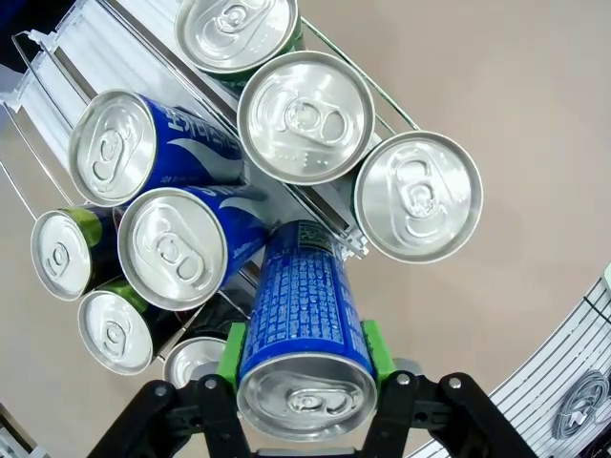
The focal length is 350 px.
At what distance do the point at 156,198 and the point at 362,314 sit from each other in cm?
20.7

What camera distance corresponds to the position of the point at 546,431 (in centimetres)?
45.9

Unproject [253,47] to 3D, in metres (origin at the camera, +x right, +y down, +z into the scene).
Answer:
(-0.021, -0.073, 0.121)

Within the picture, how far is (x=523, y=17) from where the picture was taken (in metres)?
0.231

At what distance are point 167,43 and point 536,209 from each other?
14.08 inches

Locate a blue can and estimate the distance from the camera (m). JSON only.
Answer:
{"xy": [305, 335], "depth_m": 0.105}

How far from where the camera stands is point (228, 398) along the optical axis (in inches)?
3.62

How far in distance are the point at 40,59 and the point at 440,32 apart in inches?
15.58

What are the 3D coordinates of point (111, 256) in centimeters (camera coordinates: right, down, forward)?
(-11.2, 1.4, 17.4)

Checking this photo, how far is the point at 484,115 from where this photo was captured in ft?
0.827

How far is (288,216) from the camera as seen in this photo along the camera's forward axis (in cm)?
26.5

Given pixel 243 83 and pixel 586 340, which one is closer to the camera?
pixel 243 83

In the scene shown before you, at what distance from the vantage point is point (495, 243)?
271mm

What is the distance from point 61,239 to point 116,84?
172 millimetres

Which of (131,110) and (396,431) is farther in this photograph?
(131,110)

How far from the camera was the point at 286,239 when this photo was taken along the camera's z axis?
0.187 m

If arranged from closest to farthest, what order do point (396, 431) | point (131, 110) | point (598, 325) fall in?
point (396, 431) < point (131, 110) < point (598, 325)

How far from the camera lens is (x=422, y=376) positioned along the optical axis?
106 mm
